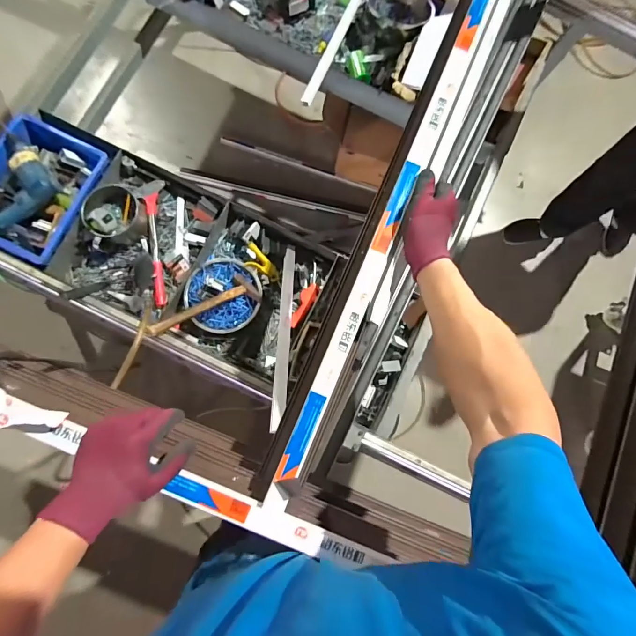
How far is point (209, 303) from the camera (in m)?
0.88
